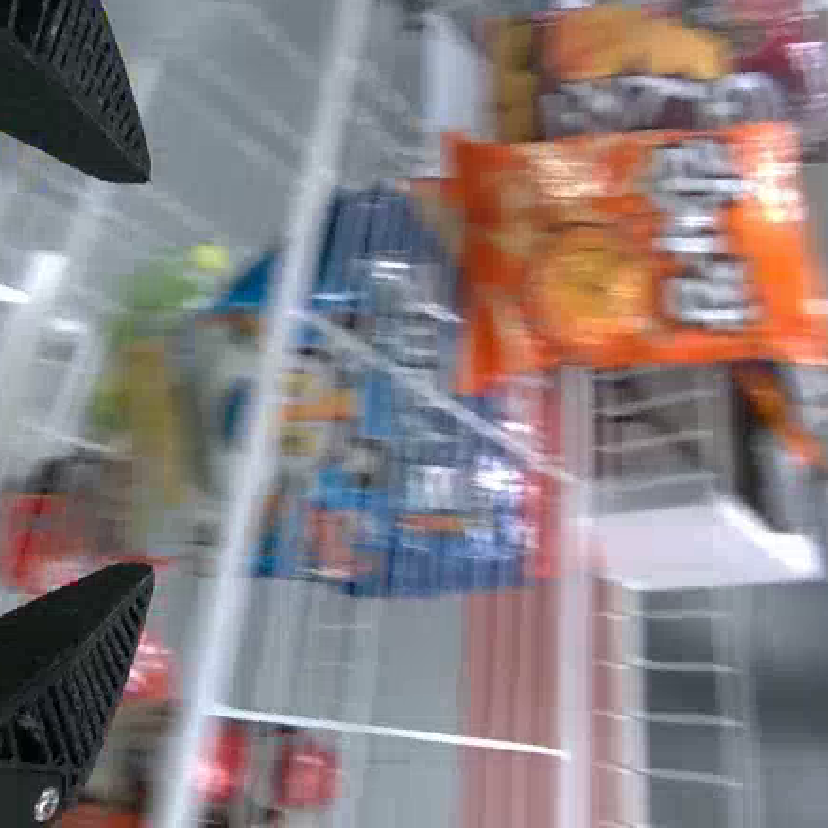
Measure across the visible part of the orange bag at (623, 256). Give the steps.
Real size: about 21.4 cm
Endpoints: (462, 264), (809, 248)
Size in the image = sqrt((809 - 462)^2 + (264 - 248)^2) = 347 px
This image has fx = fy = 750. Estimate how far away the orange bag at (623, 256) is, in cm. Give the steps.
Depth = focal length * real size / size in the image = 750 * 21.4 / 347 = 46.3 cm
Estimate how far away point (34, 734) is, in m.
0.11
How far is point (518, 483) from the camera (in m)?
0.49
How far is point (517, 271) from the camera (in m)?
0.43
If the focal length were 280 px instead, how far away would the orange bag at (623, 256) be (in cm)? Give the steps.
Depth = focal length * real size / size in the image = 280 * 21.4 / 347 = 17.3 cm
